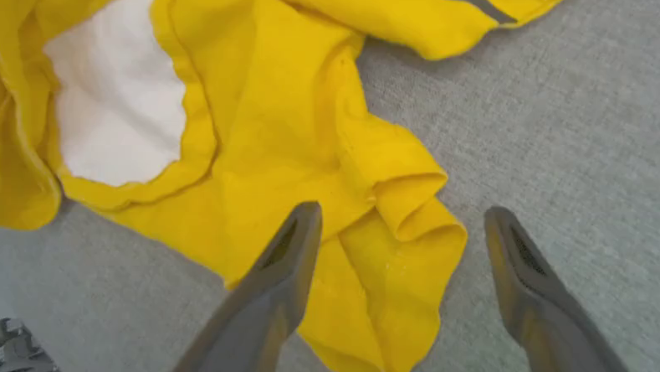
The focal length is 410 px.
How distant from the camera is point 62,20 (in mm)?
156

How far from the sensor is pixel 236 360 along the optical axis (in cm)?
6.7

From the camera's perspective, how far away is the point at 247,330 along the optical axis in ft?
0.234

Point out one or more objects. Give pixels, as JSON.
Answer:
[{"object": "garment", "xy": [386, 255]}]

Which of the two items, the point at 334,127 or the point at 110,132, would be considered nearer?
the point at 334,127

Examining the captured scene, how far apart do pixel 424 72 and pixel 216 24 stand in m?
0.070

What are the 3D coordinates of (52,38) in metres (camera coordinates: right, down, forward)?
(-0.101, -0.054, 0.161)

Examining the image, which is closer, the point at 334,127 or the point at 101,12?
the point at 334,127

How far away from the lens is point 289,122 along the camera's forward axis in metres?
0.129

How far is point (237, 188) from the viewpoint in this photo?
13.9 centimetres

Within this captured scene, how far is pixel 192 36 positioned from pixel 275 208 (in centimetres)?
6.4

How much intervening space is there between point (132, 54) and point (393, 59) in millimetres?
90

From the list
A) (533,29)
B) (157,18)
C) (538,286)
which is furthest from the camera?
(157,18)

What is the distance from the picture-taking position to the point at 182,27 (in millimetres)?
142

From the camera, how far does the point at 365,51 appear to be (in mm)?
144

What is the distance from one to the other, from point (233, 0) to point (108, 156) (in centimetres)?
7.5

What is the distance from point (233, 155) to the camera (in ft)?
0.454

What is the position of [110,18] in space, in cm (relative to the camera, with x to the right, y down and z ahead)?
(-7.5, -5.8, 15.0)
